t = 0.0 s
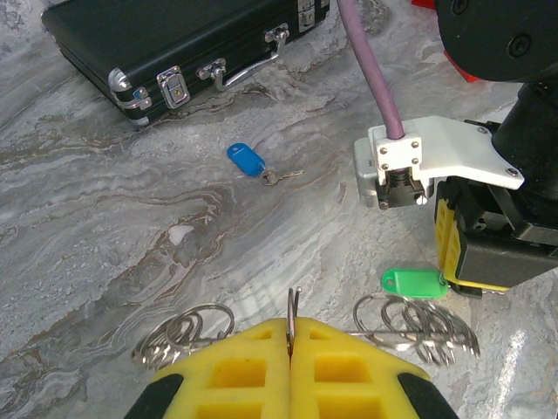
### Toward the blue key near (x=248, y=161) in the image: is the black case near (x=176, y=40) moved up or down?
down

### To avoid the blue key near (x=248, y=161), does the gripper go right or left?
right

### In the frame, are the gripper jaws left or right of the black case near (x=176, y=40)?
right

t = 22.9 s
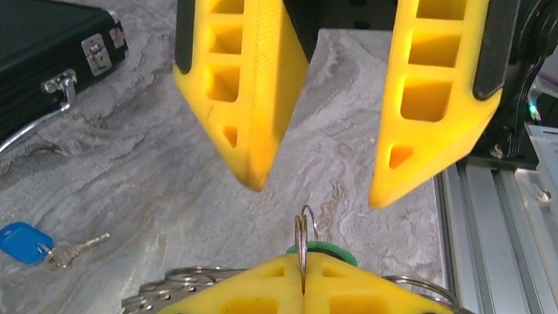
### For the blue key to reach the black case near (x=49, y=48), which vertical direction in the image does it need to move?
up

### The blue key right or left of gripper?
left

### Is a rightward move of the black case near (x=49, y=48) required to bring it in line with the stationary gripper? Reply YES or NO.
YES

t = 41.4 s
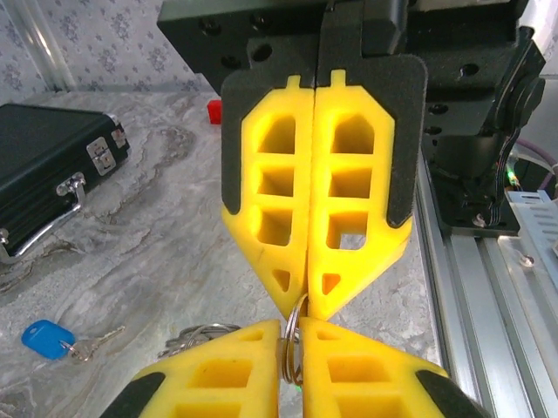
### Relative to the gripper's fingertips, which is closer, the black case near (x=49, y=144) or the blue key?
the blue key

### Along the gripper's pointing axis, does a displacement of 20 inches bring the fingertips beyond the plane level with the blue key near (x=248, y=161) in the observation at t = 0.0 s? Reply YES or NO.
YES

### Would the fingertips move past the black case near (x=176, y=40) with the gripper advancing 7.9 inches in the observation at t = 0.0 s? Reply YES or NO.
NO

